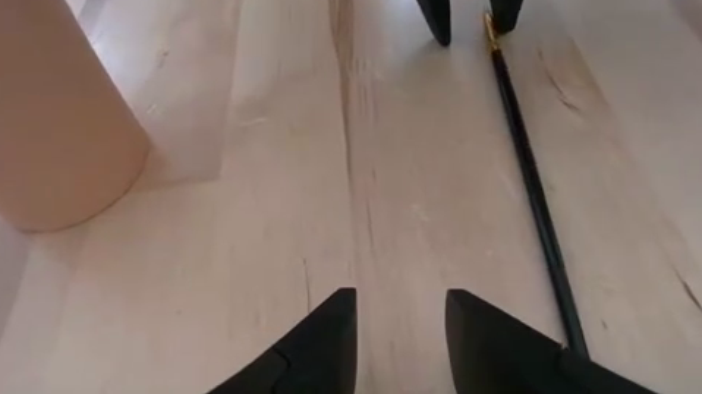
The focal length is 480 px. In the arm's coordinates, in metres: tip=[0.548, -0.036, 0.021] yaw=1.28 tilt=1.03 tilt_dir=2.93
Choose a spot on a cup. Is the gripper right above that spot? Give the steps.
Cup: pixel (5, 95)
Going straight down, the gripper lands at: (409, 348)
Gap right in the image ≈ -0.104 m
Gap up in the image ≈ 0.057 m
Image right, in the arm's axes = (cos(yaw), sin(yaw)) = (cos(1.28), sin(1.28)) = (0.287, 0.958)
Image up, in the arm's axes = (-sin(yaw), cos(yaw)) = (-0.958, 0.287)
Move = gap right × image right + gap up × image up = -0.104 × (0.287, 0.958) + 0.057 × (-0.958, 0.287) = (-0.084, -0.083) m
Target = tip + move = (0.548, -0.036) + (-0.084, -0.083) = (0.464, -0.119) m
Length of the move = √((-0.084)² + (-0.083)²) = 0.118 m
Lined up (within 0.02 m)? 0.118 ≥ 0.02, so no
